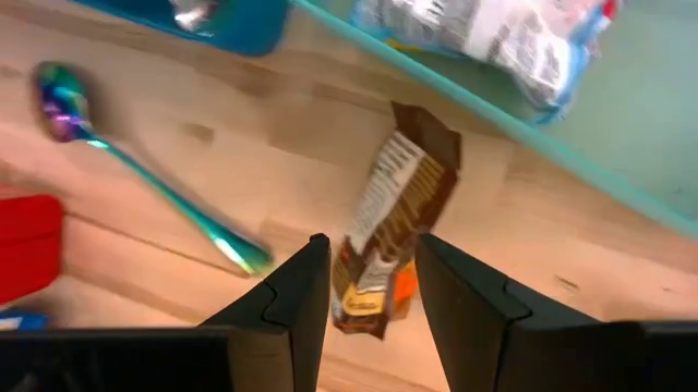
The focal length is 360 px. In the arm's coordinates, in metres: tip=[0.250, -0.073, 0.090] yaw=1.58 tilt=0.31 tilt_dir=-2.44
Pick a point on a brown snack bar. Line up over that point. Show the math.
Brown snack bar: pixel (392, 233)
Where the gripper would land: (394, 223)
Offset right in the picture ≈ 0.000 m
Offset up in the picture ≈ -0.005 m
Picture right, in the arm's axes = (cos(yaw), sin(yaw)) = (cos(1.58), sin(1.58)) = (-0.009, 1.000)
Picture up, in the arm's axes = (-sin(yaw), cos(yaw)) = (-1.000, -0.009)
Move = offset right × picture right + offset up × picture up = 0.000 × (-0.009, 1.000) + (-0.005) × (-1.000, -0.009) = (0.005, 0.000) m
Target = tip + move = (0.250, -0.073) + (0.005, 0.000) = (0.255, -0.073) m
Distance to move = √(0.005² + 0.000²) = 0.005 m
Lined up already (within 0.02 m)? 0.005 < 0.02, so yes
